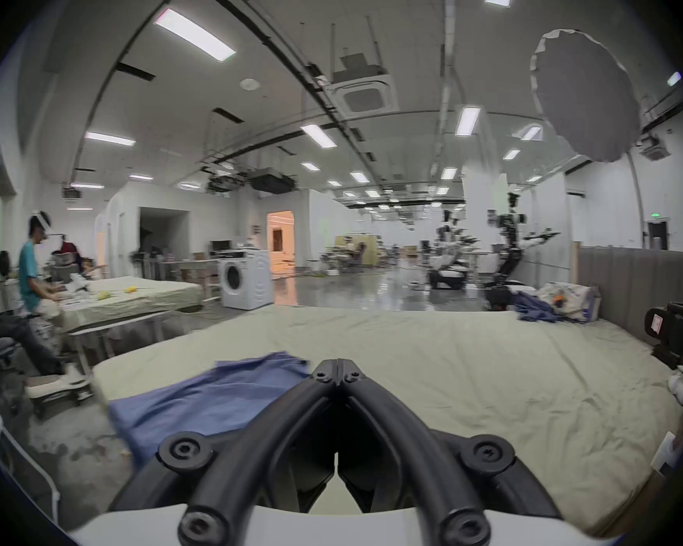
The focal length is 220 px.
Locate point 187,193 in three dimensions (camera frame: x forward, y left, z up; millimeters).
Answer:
(5835, 5110, 2608)

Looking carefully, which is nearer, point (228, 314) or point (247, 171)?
point (228, 314)

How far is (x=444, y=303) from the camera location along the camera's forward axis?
10.122 ft

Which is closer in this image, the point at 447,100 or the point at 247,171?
the point at 447,100

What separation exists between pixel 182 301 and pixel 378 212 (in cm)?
756.0

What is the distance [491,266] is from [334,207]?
5744 mm

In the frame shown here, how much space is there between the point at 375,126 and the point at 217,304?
22.674 feet

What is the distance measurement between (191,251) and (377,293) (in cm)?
589.7

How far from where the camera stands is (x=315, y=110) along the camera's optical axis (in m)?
4.510

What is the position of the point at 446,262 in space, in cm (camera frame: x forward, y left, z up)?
(411.7, -210.7, 20.2)

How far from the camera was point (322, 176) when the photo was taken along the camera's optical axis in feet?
25.895

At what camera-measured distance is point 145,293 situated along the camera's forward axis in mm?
1132

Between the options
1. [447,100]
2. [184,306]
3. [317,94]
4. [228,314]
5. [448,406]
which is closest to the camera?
[448,406]

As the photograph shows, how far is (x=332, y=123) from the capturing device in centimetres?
415.8

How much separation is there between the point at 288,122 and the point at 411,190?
16.428 ft

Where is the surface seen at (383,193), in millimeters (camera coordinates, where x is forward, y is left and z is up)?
(8076, -1635, 3090)

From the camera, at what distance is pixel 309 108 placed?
4.471 meters

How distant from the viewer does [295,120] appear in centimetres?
513.5

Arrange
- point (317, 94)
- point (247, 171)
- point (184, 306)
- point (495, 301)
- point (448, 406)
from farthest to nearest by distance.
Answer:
1. point (247, 171)
2. point (317, 94)
3. point (495, 301)
4. point (184, 306)
5. point (448, 406)

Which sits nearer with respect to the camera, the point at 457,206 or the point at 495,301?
the point at 495,301

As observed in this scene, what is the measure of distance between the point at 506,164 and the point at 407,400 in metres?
8.875

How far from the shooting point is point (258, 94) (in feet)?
14.174

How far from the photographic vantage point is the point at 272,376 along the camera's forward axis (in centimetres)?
54.5
